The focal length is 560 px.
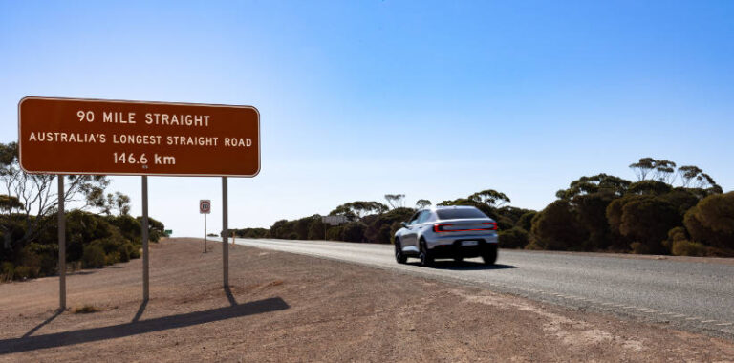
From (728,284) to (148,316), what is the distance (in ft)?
33.7

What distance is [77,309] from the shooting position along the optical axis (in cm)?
1023

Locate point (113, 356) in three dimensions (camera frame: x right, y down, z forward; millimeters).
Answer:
(-2727, 1885, 6055)

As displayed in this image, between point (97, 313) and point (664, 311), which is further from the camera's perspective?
point (97, 313)

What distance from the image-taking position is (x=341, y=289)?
1062 centimetres

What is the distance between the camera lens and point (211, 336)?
6898mm

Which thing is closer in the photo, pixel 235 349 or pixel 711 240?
pixel 235 349

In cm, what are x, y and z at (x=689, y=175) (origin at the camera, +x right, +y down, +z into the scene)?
(3187, -61, 5566)

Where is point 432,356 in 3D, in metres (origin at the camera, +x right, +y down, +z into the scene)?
(0.62, 1.66, 5.33)

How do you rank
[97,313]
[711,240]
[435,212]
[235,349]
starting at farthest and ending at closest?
[711,240] → [435,212] → [97,313] → [235,349]

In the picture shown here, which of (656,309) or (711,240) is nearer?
(656,309)

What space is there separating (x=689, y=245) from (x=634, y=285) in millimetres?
15455

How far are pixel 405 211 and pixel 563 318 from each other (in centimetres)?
5846

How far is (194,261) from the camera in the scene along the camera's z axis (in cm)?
2984

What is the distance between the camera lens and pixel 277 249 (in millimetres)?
33656

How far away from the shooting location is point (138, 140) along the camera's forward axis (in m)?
11.5

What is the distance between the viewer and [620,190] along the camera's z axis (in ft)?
136

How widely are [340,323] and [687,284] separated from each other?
7.18m

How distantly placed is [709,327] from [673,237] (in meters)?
22.5

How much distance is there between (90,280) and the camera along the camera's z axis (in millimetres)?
20656

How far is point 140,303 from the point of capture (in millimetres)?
11008

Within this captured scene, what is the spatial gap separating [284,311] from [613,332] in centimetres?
468

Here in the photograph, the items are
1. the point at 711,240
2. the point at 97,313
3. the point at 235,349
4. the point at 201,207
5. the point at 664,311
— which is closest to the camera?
the point at 235,349
